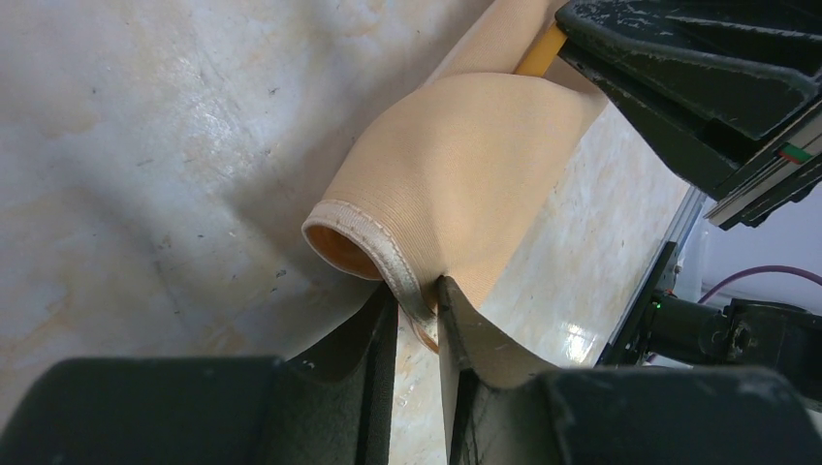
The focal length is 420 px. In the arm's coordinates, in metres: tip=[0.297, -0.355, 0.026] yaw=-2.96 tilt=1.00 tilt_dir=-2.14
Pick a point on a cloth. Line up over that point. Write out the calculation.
Cloth: at (424, 213)
Going straight down, the gripper lands at: (397, 280)
Gap right in the picture: about -0.012 m (measured parallel to the ground, though from here the point appears right of the landing spot)
Gap up in the picture: about 0.029 m
Picture right, in the arm's axes = (cos(yaw), sin(yaw)) = (cos(-2.96), sin(-2.96)) = (-0.984, -0.181)
Picture up, in the arm's axes = (-sin(yaw), cos(yaw)) = (0.181, -0.984)
Move = gap right * picture right + gap up * picture up = -0.012 * (-0.984, -0.181) + 0.029 * (0.181, -0.984) = (0.017, -0.026) m
Goal = tip + move = (0.297, -0.355) + (0.017, -0.026) = (0.314, -0.381) m
Distance to move = sqrt(0.017^2 + (-0.026)^2) = 0.031 m
Already lined up (within 0.02 m)? 0.031 >= 0.02, so no
